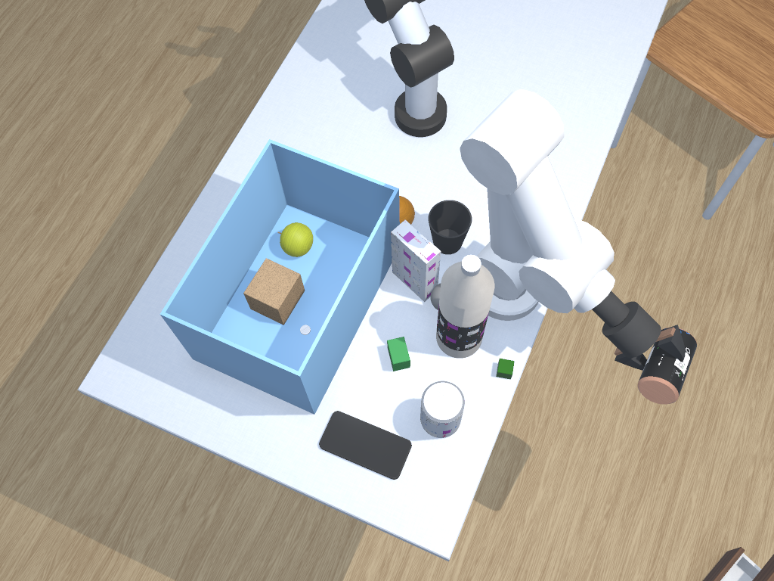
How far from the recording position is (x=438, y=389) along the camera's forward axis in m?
1.34

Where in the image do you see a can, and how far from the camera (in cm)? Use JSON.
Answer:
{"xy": [441, 408], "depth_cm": 133.0}

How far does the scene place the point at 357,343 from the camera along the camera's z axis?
1500 millimetres

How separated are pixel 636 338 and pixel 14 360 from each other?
184.5cm

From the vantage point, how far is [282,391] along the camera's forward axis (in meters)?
1.40

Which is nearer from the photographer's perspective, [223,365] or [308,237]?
[223,365]

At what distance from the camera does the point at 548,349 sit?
90.79 inches

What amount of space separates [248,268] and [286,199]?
16.6cm

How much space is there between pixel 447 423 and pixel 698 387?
3.972 feet

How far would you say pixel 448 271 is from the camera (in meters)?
1.29

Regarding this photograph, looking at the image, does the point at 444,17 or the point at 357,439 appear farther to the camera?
the point at 444,17

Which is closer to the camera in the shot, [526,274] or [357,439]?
[526,274]

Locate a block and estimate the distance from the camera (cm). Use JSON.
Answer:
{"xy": [398, 353], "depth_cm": 144.5}

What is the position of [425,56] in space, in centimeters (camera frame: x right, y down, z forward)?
(7.3, -44.6, 150.0)

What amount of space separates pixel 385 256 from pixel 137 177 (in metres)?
1.40

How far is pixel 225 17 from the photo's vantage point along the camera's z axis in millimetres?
2868

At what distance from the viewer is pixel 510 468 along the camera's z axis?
2.16m

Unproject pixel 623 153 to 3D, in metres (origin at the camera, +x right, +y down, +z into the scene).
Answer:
(0.779, -0.451, 2.585)

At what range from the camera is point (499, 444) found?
2192mm
